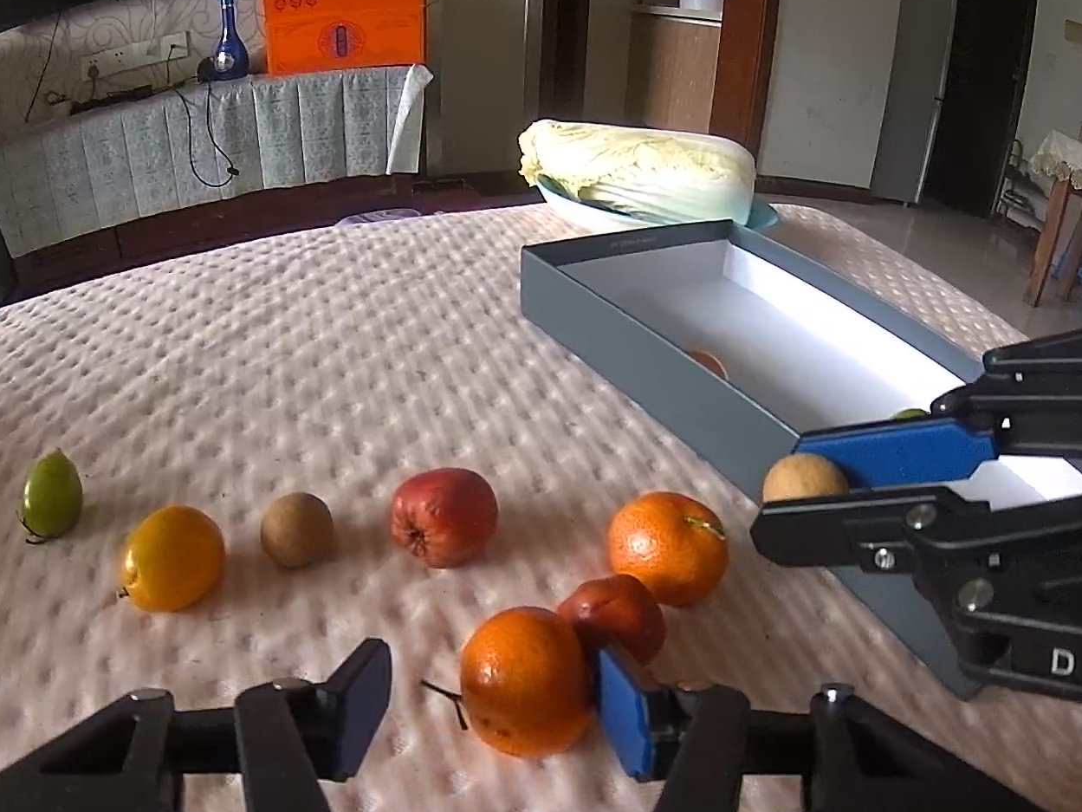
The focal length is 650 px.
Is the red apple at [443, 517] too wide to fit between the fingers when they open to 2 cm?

yes

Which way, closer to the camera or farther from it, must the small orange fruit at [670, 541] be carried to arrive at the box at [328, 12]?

farther

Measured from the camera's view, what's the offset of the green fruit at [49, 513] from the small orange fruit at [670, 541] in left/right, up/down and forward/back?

23.1 cm left; 0.8 cm up; 1.9 cm forward

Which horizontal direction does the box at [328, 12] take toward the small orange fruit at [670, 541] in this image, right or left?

right

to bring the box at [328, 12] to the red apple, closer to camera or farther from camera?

closer

